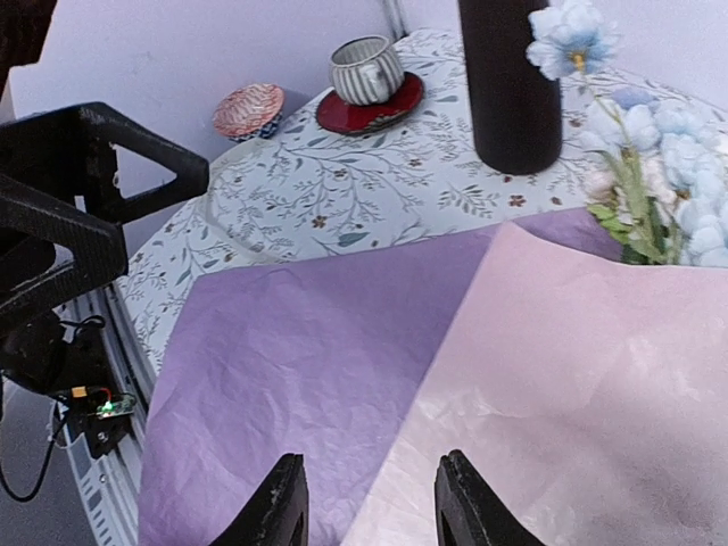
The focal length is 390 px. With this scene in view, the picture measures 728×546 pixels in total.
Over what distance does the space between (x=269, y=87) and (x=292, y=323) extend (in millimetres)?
405

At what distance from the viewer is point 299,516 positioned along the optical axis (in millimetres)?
87

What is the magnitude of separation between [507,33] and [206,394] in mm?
383

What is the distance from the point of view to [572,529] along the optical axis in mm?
150

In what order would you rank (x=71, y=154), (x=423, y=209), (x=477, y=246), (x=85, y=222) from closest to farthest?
(x=85, y=222) < (x=71, y=154) < (x=477, y=246) < (x=423, y=209)

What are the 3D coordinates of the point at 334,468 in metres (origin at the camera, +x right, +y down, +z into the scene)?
(-0.022, 0.141, 0.253)

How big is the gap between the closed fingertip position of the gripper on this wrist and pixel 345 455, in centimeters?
18.5

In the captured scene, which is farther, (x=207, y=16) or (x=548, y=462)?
(x=207, y=16)

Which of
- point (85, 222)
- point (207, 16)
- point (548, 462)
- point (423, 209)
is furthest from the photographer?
point (207, 16)

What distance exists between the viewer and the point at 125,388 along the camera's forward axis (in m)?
0.37

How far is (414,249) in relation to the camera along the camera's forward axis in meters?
0.35

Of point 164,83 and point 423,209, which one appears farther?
point 164,83

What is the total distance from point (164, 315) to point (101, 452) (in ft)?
0.58

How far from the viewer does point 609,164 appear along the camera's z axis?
23.6 cm

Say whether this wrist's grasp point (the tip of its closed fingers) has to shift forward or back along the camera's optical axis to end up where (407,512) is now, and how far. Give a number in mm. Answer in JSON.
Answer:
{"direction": "forward", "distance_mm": 95}

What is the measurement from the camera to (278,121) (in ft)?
1.75

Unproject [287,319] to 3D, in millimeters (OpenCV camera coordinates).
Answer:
(-72, 45, 351)

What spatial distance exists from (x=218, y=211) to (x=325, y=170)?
0.16 metres

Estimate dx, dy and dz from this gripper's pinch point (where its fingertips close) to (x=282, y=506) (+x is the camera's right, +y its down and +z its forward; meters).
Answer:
(-0.019, -0.001, -0.022)

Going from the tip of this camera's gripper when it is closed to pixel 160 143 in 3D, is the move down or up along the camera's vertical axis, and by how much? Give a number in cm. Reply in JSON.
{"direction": "up", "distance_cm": 10.7}

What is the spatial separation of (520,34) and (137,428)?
1.664ft

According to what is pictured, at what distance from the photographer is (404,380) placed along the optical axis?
0.28 m

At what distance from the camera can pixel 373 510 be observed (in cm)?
19.3

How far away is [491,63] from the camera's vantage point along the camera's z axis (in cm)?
27.8

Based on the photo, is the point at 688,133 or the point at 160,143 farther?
the point at 688,133

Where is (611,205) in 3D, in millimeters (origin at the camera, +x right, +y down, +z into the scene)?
(219, -58, 294)

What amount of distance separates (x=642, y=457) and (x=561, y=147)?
0.31 metres
